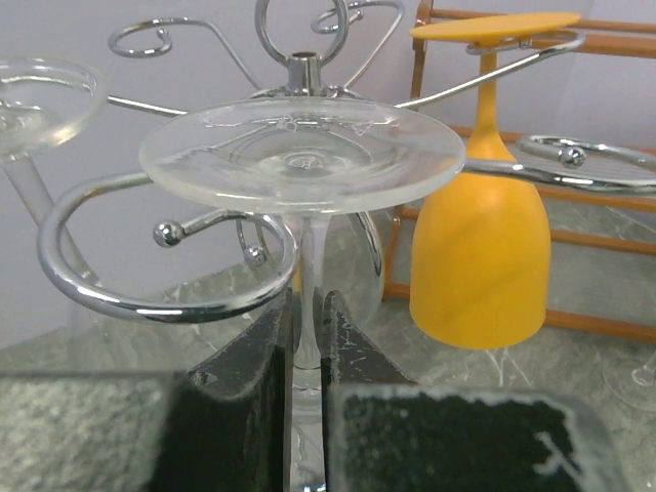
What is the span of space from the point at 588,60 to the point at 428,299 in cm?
69.6

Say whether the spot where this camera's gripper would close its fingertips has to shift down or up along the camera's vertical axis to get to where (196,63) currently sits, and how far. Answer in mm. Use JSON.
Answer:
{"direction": "up", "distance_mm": 200}

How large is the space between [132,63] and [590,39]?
1.381 ft

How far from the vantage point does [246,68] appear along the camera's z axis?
1.518 feet

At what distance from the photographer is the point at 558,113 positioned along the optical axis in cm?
80.3

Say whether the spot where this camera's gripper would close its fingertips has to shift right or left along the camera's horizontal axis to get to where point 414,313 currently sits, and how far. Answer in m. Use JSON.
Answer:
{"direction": "right", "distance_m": 0.056}

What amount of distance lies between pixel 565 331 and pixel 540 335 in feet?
0.103

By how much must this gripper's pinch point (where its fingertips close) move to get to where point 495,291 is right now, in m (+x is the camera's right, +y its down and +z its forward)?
(0.089, 0.005, 0.074)

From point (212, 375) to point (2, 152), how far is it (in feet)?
0.370

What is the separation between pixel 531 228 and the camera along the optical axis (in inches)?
8.61

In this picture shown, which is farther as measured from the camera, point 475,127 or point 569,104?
point 569,104

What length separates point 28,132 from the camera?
14.3cm

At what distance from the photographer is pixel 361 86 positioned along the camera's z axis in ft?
1.817

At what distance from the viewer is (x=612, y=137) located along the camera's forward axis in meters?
0.732

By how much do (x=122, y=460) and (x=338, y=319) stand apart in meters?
0.086

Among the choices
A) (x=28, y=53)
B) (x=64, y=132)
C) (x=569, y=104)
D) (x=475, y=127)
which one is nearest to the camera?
(x=64, y=132)

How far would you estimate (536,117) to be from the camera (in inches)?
30.56

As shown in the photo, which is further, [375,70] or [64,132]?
[375,70]

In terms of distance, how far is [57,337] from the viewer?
49.1cm

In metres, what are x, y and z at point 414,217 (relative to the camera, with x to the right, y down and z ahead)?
(0.126, -0.041, 0.641)

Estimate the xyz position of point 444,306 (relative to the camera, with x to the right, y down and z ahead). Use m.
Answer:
(0.064, 0.033, 0.240)

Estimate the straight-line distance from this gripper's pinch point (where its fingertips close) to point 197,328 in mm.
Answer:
390

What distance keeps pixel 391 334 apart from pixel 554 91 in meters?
0.561

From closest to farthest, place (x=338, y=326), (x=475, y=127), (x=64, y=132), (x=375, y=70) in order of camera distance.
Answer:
(x=338, y=326) < (x=64, y=132) < (x=475, y=127) < (x=375, y=70)

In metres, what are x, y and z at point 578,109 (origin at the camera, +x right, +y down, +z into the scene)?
(0.442, -0.241, 0.768)

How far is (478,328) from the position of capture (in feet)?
0.768

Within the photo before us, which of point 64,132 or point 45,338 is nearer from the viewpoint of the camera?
point 64,132
